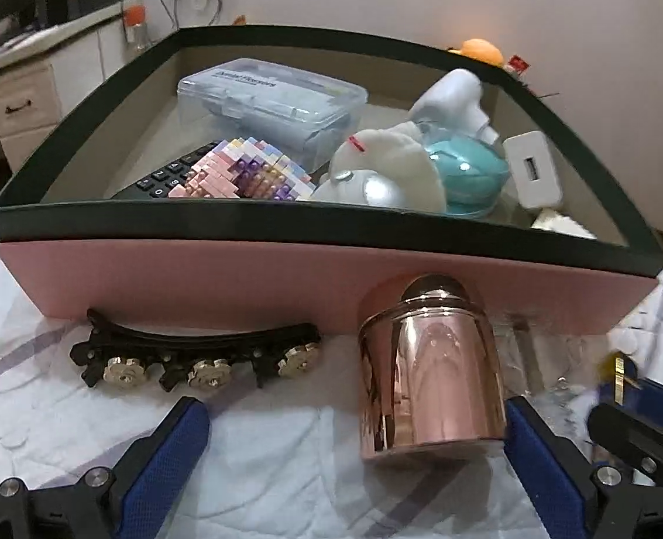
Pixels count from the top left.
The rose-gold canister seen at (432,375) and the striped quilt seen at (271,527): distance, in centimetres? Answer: 6.6 centimeters
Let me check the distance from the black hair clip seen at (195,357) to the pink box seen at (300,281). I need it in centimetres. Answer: 4.4 centimeters
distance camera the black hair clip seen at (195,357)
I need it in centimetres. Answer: 11.1 centimeters
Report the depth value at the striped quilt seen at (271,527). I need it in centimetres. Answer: 8.6 centimeters
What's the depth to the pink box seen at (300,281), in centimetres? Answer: 10.9 centimeters
